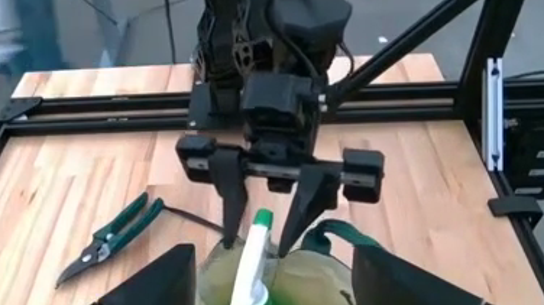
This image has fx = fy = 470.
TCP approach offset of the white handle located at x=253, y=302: 0.228 m.
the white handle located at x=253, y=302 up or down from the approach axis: Down.
